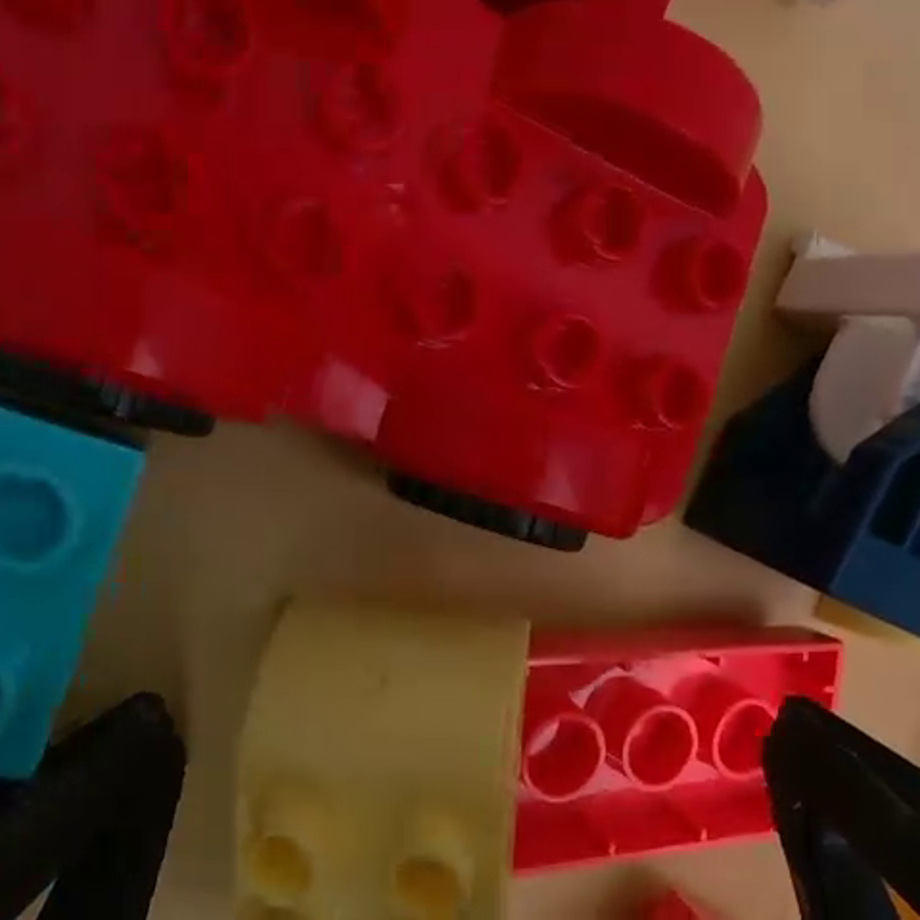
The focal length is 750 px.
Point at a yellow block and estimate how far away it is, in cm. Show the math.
Pixel: (378, 742)
Edge pixels: (237, 757), (515, 778)
Span in pixels = sqrt((515 - 237)**2 + (778 - 757)**2) = 279 px
Actual span ~ 3.3 cm
Depth = focal length * actual span / span in pixels = 750 * 3.3 / 279 = 8.9 cm
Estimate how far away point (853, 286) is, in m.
0.112
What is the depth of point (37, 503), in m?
0.068
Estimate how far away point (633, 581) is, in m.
0.124
